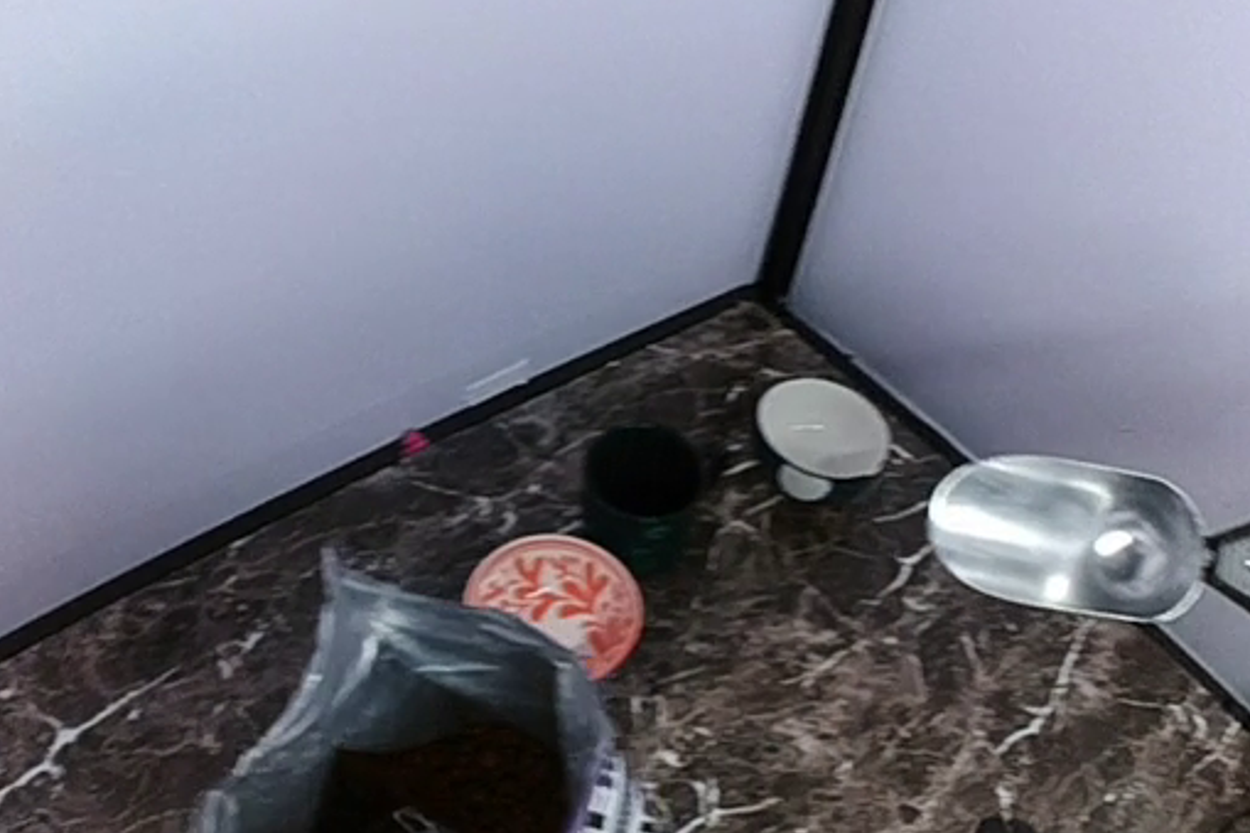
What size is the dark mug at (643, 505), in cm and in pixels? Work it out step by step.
Actual size ≈ 10.8 cm
Endpoints: (643, 426), (643, 573)
Size in pixels = 573 − 426 = 147 px
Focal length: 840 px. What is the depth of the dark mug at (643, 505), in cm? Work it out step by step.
Depth = focal length × actual size / size in pixels = 840 × 10.8 / 147 = 61.7 cm
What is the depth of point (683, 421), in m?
0.748
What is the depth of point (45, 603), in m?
0.502
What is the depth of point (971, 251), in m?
0.749
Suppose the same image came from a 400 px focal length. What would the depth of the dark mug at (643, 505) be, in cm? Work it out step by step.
Depth = focal length × actual size / size in pixels = 400 × 10.8 / 147 = 29.4 cm
